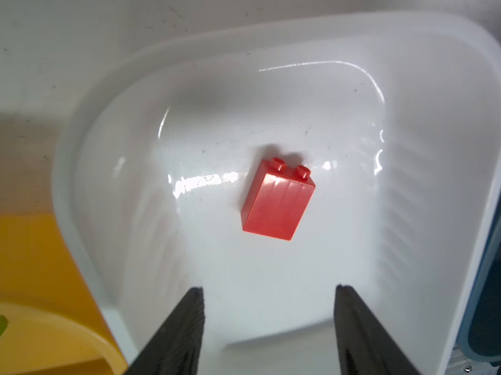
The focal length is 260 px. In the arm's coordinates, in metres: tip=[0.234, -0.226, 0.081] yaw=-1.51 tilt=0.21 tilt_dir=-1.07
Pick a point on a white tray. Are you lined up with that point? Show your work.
White tray: at (500, 127)
Going straight down, the gripper lands at: (250, 208)
Error right in the image ≈ 0.090 m
Error up in the image ≈ 0.055 m
Image right, in the arm's axes = (cos(yaw), sin(yaw)) = (cos(-1.51), sin(-1.51)) = (0.061, -0.998)
Image up, in the arm's axes = (-sin(yaw), cos(yaw)) = (0.998, 0.061)
Move = error right × image right + error up × image up = 0.090 × (0.061, -0.998) + 0.055 × (0.998, 0.061) = (0.060, -0.086) m
Goal = tip + move = (0.234, -0.226) + (0.060, -0.086) = (0.294, -0.312) m
Length of the move = √(0.060² + (-0.086)²) = 0.105 m
Lined up (within 0.02 m)? 0.105 ≥ 0.02, so no
